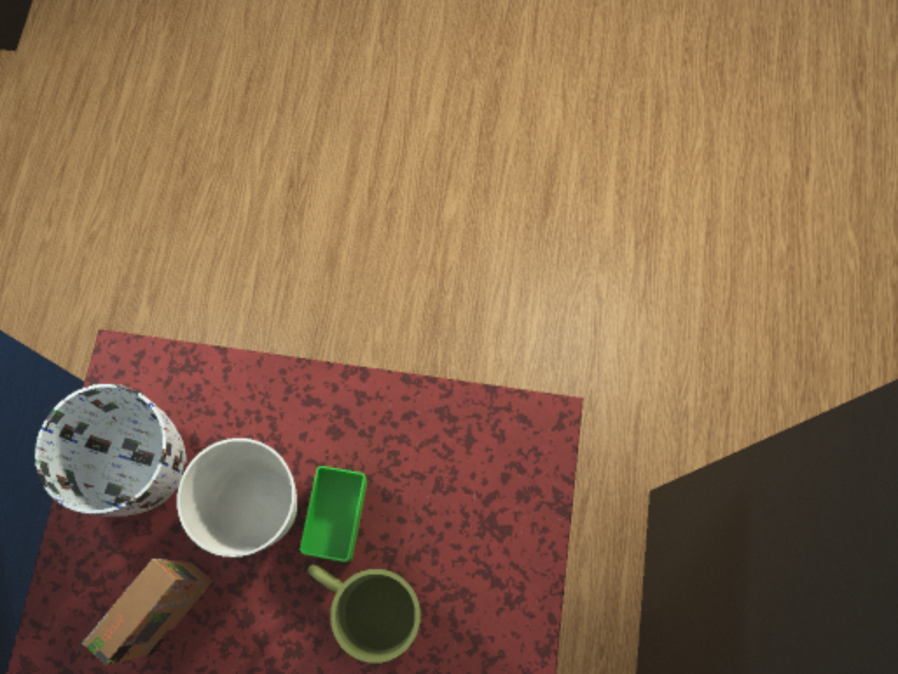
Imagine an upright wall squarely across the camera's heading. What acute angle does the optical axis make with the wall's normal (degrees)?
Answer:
72°
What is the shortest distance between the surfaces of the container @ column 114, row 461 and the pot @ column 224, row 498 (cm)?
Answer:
2.4 cm
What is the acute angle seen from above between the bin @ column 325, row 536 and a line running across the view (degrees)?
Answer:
81°
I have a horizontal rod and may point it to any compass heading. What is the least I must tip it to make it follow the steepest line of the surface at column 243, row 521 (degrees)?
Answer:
0°
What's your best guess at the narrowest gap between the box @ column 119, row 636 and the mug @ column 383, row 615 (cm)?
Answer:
11.2 cm
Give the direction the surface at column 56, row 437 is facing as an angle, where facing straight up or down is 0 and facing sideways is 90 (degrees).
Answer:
88°
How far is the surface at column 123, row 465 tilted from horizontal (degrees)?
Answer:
0°
